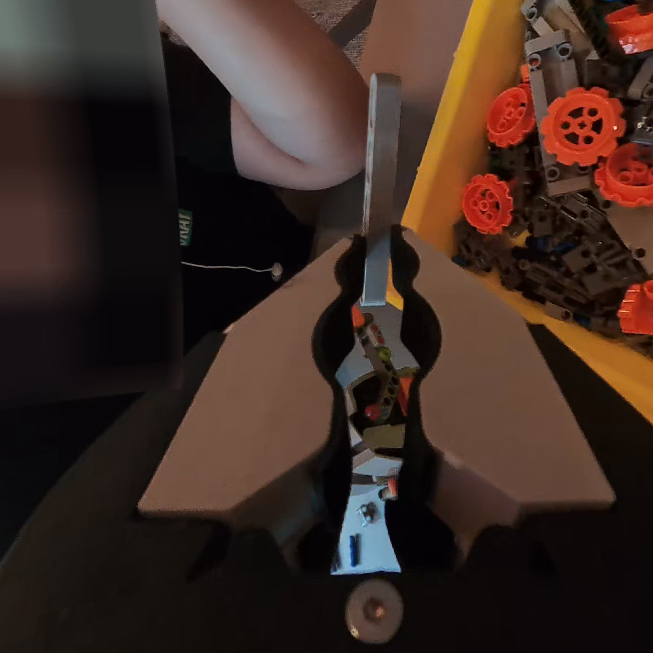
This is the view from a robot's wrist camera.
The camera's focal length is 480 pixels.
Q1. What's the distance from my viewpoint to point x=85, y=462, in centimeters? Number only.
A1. 7.7

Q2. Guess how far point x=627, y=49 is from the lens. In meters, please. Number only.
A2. 0.198

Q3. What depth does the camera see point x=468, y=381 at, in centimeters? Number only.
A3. 8.2

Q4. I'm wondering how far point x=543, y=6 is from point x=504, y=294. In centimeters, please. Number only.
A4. 17.6

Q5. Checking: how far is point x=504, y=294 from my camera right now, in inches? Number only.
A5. 11.4

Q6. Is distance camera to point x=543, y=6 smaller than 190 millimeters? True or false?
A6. false

